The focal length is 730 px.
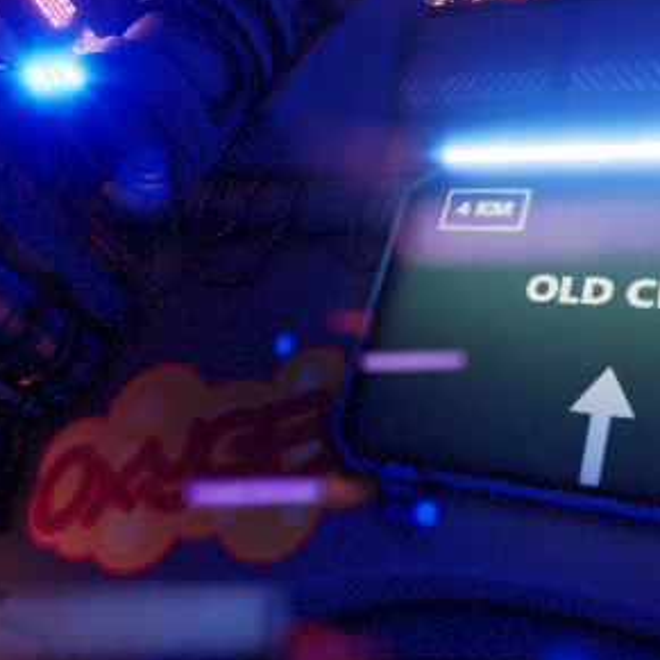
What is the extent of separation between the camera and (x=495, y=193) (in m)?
12.4

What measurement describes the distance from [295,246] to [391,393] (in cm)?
444

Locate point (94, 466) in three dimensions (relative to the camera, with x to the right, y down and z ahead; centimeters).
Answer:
(-436, 258, 1331)

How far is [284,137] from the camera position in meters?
13.9

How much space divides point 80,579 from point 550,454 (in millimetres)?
8096

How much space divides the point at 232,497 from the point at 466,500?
3926 millimetres

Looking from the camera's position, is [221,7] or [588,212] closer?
[588,212]

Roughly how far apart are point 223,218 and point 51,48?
25.7 ft

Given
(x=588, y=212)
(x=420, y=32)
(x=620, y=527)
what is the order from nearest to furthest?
1. (x=620, y=527)
2. (x=588, y=212)
3. (x=420, y=32)

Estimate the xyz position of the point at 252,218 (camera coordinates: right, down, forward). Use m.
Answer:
(-1.52, -2.11, 14.85)

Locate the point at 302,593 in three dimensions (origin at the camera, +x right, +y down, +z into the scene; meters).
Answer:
(-0.42, 4.13, 10.88)

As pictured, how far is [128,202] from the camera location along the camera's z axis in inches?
642

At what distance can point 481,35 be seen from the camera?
17767 millimetres

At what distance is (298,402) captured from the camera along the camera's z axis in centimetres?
1242

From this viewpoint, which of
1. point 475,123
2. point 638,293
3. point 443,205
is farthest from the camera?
point 475,123

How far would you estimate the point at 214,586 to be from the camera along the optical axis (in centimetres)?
1115

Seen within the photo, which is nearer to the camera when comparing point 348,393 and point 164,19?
point 348,393

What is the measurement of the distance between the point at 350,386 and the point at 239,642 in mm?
4961

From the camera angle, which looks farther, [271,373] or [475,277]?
[271,373]

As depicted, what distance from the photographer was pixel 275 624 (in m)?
11.9

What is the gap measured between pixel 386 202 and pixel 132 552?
7.63 m

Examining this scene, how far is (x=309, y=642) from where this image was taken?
499 inches

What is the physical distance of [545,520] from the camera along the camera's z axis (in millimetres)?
9872
